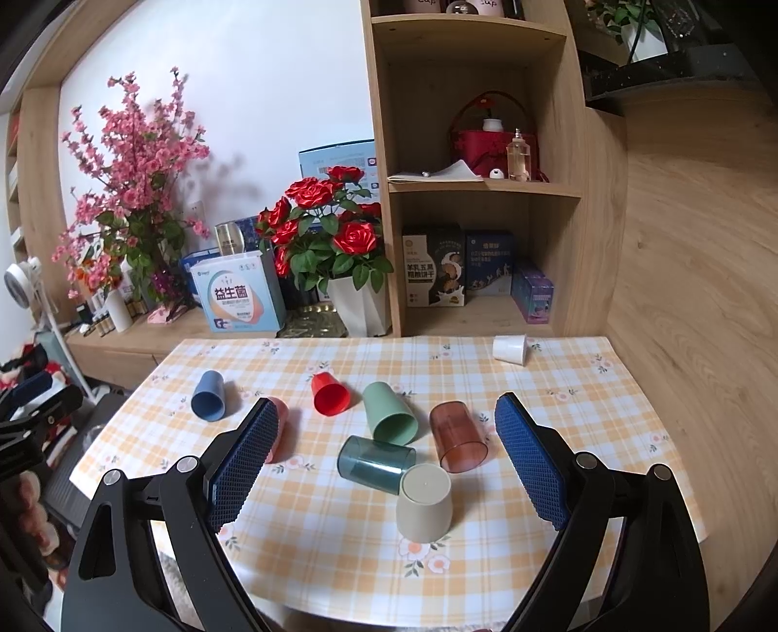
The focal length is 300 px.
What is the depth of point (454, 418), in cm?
39.7
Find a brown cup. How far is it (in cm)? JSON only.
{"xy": [460, 444], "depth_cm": 35.2}
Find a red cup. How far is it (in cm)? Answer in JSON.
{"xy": [330, 395], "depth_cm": 51.8}
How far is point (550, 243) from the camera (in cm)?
68.1
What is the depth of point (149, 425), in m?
0.476
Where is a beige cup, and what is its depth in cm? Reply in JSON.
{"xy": [425, 507], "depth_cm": 25.3}
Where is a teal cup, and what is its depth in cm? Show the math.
Pixel: (387, 407)
Endpoints: (368, 426), (405, 403)
Size in pixels = sqrt((405 - 368)^2 + (426 - 403)^2) = 44 px
Real size: about 6.4 cm
Depth = focal length * real size / size in pixels = 300 * 6.4 / 44 = 43.6 cm
